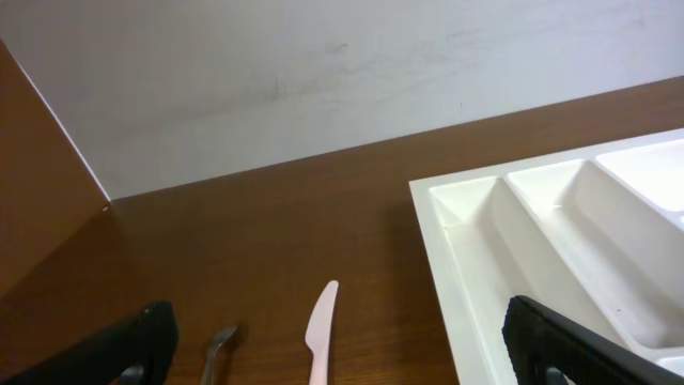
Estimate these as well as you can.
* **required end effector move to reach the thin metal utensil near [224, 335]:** 10.6 cm left, then 17.8 cm down, then 15.1 cm forward
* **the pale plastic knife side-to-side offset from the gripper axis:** 2.2 cm left
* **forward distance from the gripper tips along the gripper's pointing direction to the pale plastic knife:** 13.6 cm
